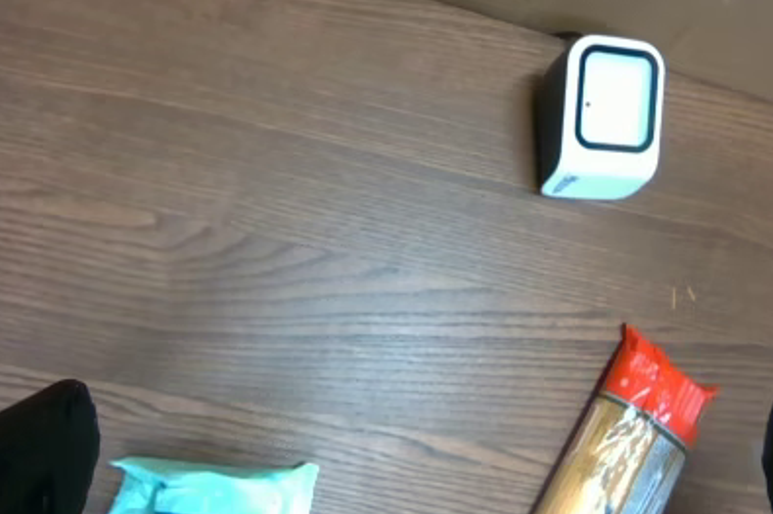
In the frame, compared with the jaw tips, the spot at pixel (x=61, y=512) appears lower.
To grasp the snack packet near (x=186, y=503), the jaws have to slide left.
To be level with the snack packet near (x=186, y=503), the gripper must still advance 205 mm.
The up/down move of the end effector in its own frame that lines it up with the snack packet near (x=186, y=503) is 285 mm down.
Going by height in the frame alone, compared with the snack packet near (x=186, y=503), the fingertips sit higher.
